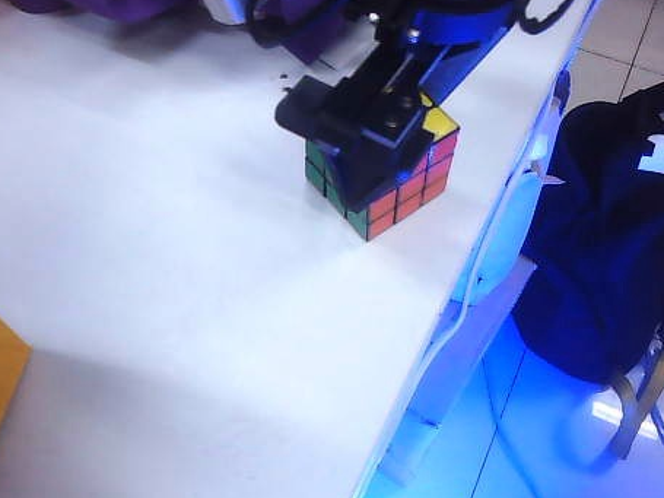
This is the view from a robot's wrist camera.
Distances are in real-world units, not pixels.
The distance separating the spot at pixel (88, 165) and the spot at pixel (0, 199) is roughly 0.053 m.
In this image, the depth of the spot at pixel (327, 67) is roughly 0.431 m.
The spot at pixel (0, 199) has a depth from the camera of 0.379 m.
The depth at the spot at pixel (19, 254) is 0.361 m.
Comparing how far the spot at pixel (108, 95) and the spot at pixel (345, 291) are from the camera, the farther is the spot at pixel (108, 95).
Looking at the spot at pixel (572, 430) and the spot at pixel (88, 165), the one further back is the spot at pixel (572, 430).
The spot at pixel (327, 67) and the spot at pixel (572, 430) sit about 0.865 m from each other.
